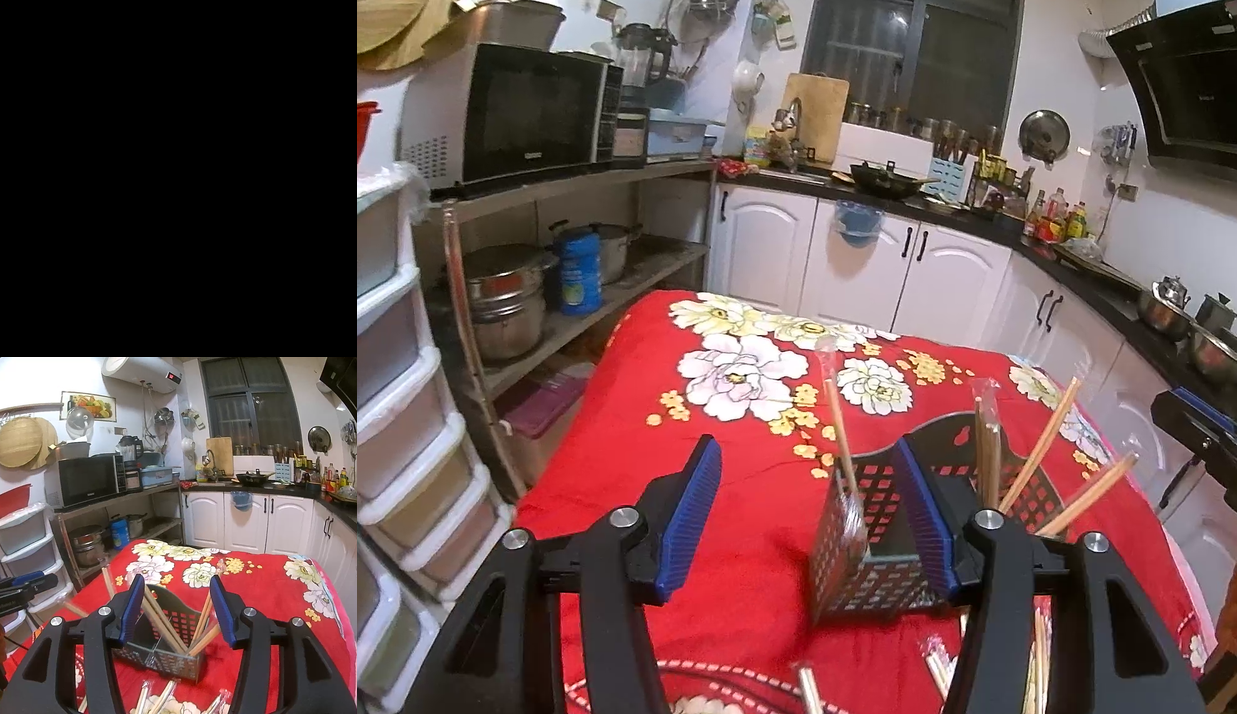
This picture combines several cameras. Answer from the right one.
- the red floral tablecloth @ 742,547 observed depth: 29 centimetres.
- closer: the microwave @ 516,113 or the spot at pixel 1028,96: The microwave @ 516,113.
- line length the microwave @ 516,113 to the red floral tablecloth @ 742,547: 77 centimetres.
